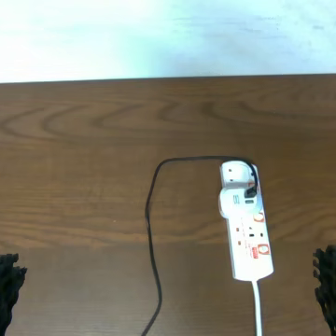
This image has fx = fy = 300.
[request] Could you estimate how far the socket at (246,224) is from the camera, in inches? Format: JSON
[reply] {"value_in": 20.5}
[request] distance from point (20,49) to the red markings at (255,249), in inches? Format: JSON
[reply] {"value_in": 21.9}
[request] What is the depth value of the table at (52,159), in inches? Format: JSON
[reply] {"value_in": 23.2}
[request] Which is closer to where the photo was taken from, the red markings at (255,249) or point (333,147)? Format: JSON
[reply] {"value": "red markings at (255,249)"}
[request] What's the depth of point (99,48) in this frame, in inches? Format: JSON
[reply] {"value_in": 22.4}
